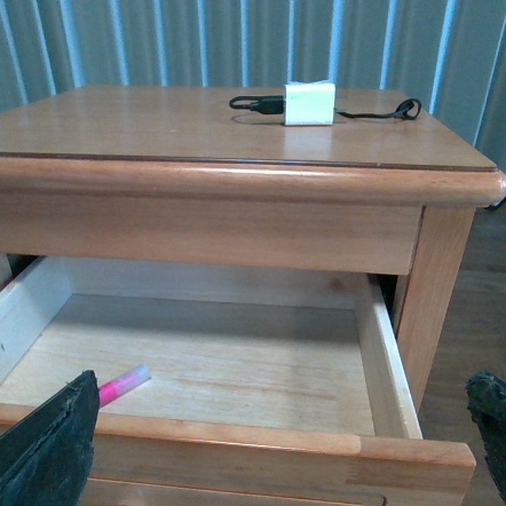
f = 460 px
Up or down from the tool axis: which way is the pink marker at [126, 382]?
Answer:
down
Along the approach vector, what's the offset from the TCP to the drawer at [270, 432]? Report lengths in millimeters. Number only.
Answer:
93
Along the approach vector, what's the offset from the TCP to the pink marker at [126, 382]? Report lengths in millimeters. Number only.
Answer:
233
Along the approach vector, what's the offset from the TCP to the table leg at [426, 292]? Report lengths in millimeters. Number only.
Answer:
253
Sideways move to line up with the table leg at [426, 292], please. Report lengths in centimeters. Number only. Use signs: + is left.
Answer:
-14.9
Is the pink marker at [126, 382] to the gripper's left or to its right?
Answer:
left
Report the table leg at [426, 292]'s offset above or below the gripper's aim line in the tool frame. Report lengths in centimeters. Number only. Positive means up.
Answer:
-13.2
